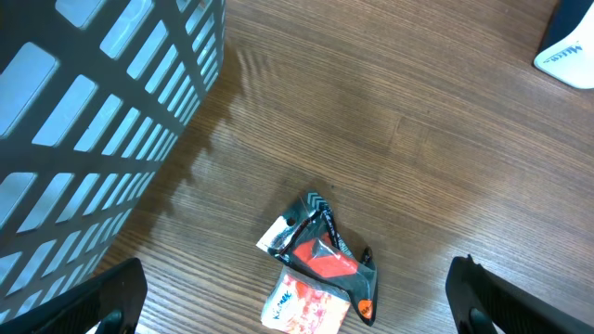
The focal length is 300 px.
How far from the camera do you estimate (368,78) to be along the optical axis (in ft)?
1.11

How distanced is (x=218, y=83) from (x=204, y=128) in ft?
0.17

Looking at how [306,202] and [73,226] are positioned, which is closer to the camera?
[73,226]

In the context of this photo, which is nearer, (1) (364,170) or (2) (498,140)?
(1) (364,170)

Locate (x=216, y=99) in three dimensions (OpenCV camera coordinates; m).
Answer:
(-0.085, -0.071, 0.316)

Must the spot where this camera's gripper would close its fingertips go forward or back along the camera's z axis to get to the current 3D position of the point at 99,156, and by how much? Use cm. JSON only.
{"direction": "forward", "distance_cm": 4.2}

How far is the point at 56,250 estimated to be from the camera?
0.488 ft

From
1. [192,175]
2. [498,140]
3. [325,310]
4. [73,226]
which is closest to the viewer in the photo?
[73,226]

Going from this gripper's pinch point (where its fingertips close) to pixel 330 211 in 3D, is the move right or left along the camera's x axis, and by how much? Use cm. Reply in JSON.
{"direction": "right", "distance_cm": 3.6}

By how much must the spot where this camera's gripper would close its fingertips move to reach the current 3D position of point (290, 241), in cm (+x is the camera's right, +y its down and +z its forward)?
(-0.6, 4.1, 21.1)

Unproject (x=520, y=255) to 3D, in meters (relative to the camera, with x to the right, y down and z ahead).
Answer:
(0.263, 0.104, 0.352)

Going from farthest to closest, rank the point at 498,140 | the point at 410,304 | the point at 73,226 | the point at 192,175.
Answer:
the point at 498,140 > the point at 410,304 > the point at 192,175 > the point at 73,226

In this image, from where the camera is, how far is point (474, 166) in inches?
13.81

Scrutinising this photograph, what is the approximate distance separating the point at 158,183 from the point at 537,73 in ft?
1.52

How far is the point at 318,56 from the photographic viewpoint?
0.33m

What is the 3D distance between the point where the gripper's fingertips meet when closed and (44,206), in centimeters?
10.2

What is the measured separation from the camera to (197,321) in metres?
0.30

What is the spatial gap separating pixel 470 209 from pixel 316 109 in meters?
0.21

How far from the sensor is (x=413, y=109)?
345 millimetres

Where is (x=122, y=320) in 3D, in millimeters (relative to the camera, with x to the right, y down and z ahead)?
(-49, 43, 83)

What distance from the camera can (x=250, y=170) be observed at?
12.44 inches

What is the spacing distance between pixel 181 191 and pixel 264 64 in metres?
0.16

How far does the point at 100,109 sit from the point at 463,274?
13.9cm

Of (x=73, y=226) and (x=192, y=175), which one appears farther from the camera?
(x=192, y=175)

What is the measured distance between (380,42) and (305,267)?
26.3cm

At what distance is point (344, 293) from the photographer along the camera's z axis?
11.85 inches

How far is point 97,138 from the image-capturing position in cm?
12.6
